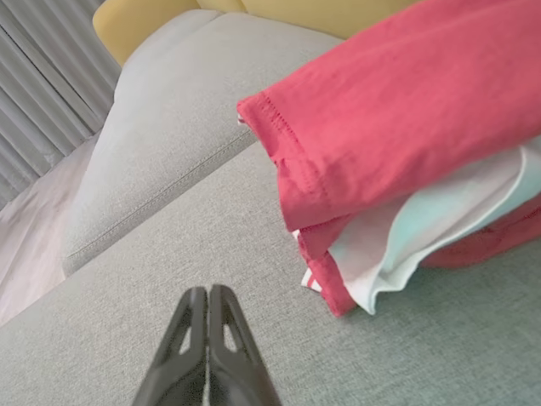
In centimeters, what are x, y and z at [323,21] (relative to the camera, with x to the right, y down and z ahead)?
(8.9, -31.6, 81.4)

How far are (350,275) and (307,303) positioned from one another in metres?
0.03

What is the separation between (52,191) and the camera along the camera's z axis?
2.71 meters

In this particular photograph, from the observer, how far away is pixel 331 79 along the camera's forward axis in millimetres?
216

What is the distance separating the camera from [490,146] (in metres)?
0.15

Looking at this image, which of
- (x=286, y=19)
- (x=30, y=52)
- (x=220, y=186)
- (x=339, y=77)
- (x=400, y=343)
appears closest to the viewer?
(x=400, y=343)

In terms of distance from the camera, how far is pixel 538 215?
0.571ft

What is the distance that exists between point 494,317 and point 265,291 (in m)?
0.10

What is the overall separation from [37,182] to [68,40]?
1.15 meters

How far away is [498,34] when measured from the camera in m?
0.18

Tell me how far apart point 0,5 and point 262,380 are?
12.595ft

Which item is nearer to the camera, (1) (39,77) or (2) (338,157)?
(2) (338,157)

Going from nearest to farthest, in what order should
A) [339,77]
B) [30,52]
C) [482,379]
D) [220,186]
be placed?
[482,379] → [339,77] → [220,186] → [30,52]

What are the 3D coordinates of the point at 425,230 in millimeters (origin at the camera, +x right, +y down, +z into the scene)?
(54, 10, 157)

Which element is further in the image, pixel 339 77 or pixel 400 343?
pixel 339 77

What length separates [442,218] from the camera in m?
0.16

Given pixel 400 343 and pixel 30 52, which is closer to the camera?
pixel 400 343

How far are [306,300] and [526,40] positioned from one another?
0.432 ft

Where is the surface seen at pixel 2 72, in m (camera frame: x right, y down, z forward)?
(-2.094, -1.038, 3.155)

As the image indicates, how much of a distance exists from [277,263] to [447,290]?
8.7 centimetres

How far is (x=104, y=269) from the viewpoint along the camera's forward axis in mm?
360

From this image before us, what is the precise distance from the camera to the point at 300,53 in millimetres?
642

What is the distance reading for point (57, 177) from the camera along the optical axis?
117.23 inches
